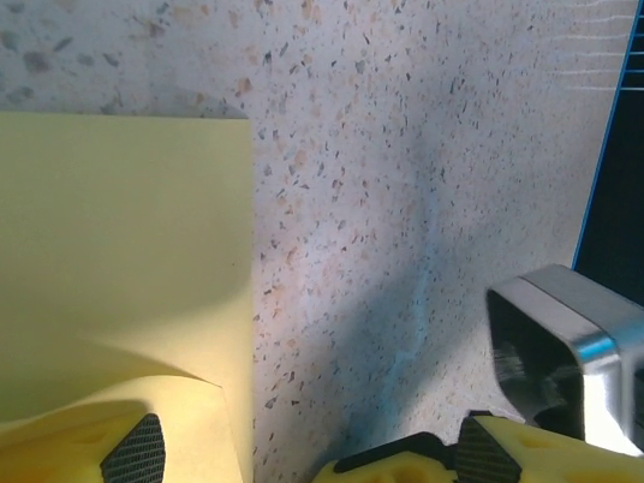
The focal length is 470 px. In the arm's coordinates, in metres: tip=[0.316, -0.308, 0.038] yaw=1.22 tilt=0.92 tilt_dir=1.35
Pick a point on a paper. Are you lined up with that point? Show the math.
Paper: at (84, 240)
Going straight down, the gripper lands at: (215, 385)
Offset right in the picture: about -0.023 m
Offset up in the picture: about 0.042 m
Picture right, in the arm's axes = (cos(yaw), sin(yaw)) = (cos(1.22), sin(1.22)) = (0.344, 0.939)
Picture up, in the arm's axes = (-sin(yaw), cos(yaw)) = (-0.939, 0.344)
Move = offset right * picture right + offset up * picture up = -0.023 * (0.344, 0.939) + 0.042 * (-0.939, 0.344) = (-0.047, -0.007) m
Goal = tip + move = (0.316, -0.308) + (-0.047, -0.007) = (0.269, -0.315) m
Length of the move = sqrt((-0.047)^2 + (-0.007)^2) = 0.048 m
Lined up (within 0.02 m)? 0.048 >= 0.02, so no
